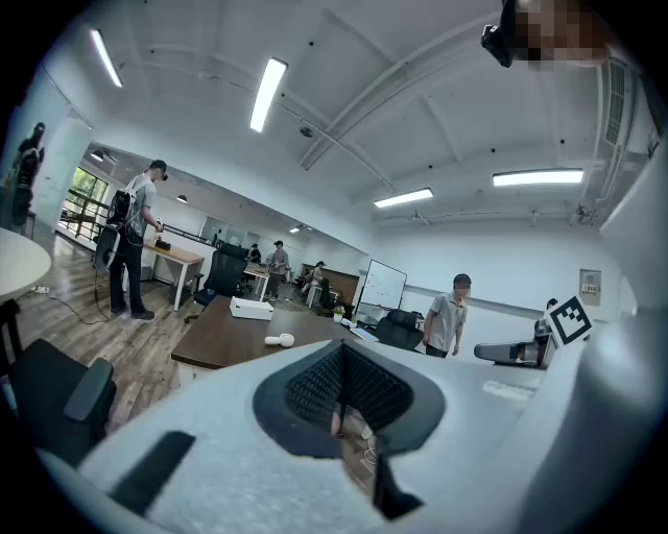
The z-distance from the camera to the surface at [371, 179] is 3.3m.
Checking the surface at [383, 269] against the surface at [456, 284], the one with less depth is the surface at [456, 284].
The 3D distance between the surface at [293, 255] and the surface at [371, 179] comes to 4.3m.
